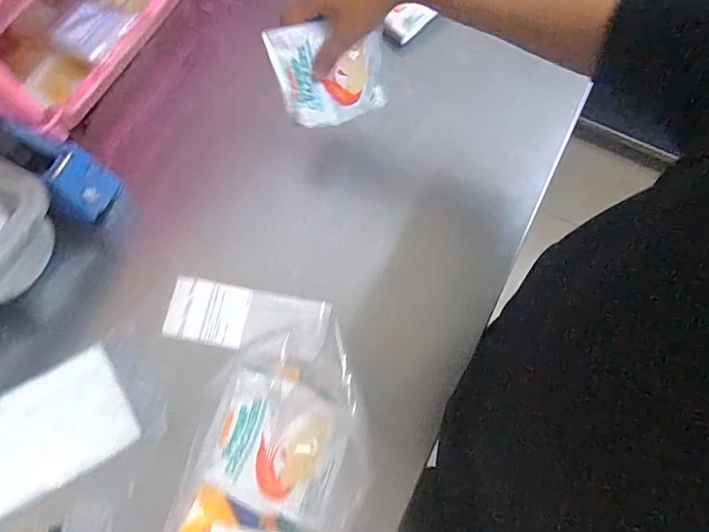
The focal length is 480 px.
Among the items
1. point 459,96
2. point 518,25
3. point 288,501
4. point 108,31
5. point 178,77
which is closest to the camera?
point 288,501

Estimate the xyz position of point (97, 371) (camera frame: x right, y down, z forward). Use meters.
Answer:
(-0.258, 0.106, 0.483)

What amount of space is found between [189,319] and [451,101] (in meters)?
0.436

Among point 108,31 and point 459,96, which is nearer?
point 108,31

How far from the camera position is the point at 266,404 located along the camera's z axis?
15.06 inches

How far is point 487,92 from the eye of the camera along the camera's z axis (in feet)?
2.022

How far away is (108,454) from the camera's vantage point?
456 millimetres

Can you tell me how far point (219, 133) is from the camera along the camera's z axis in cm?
79.4

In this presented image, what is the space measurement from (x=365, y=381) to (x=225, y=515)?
11.29 inches

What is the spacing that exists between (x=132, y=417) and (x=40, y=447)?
0.085 m

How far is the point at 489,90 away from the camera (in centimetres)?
61.3

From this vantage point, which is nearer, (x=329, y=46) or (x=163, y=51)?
(x=329, y=46)

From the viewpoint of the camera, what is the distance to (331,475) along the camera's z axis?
1.236ft

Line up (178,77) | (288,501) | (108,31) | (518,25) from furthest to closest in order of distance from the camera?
(178,77)
(108,31)
(518,25)
(288,501)

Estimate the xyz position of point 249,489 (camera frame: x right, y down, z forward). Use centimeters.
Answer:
(-7.9, 16.8, 36.0)

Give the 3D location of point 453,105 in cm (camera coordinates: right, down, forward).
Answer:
(13.5, -21.8, 65.1)

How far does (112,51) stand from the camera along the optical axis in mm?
542

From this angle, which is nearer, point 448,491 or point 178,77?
point 448,491

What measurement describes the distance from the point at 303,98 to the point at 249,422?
1.001ft

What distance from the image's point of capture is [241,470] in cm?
36.6

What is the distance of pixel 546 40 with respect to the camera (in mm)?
419

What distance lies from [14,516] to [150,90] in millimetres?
560
